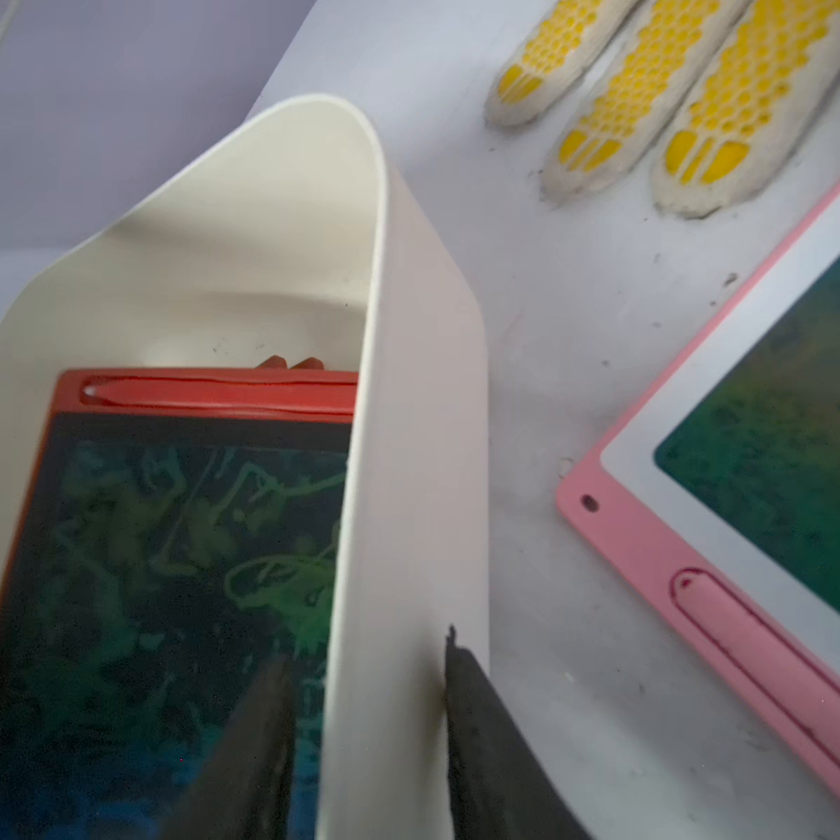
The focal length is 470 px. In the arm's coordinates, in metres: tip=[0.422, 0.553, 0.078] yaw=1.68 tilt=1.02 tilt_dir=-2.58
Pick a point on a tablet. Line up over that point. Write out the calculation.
Tablet: pixel (811, 494)
Going straight down, the gripper lands at: (474, 668)
Gap right in the picture ≈ 0.082 m
Gap up in the picture ≈ 0.035 m
Picture right, in the arm's axes = (cos(yaw), sin(yaw)) = (cos(1.68), sin(1.68)) = (-0.109, 0.994)
Picture up, in the arm's axes = (-sin(yaw), cos(yaw)) = (-0.994, -0.109)
Move = gap right · picture right + gap up · picture up = 0.082 · (-0.109, 0.994) + 0.035 · (-0.994, -0.109) = (-0.044, 0.078) m
Goal = tip + move = (0.422, 0.553) + (-0.044, 0.078) = (0.378, 0.631) m
Length of the move = √((-0.044)² + 0.078²) = 0.090 m
Lined up before moving (within 0.02 m)? 0.090 ≥ 0.02, so no
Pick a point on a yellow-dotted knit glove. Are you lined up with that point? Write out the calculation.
Yellow-dotted knit glove: pixel (717, 80)
Going straight down, the gripper lands at: (474, 668)
Gap right in the picture ≈ 0.092 m
Gap up in the picture ≈ 0.141 m
Picture right, in the arm's axes = (cos(yaw), sin(yaw)) = (cos(1.68), sin(1.68)) = (-0.109, 0.994)
Picture up, in the arm's axes = (-sin(yaw), cos(yaw)) = (-0.994, -0.109)
Move = gap right · picture right + gap up · picture up = 0.092 · (-0.109, 0.994) + 0.141 · (-0.994, -0.109) = (-0.150, 0.076) m
Goal = tip + move = (0.422, 0.553) + (-0.150, 0.076) = (0.272, 0.629) m
Length of the move = √((-0.150)² + 0.076²) = 0.168 m
Lined up (within 0.02 m)? 0.168 ≥ 0.02, so no
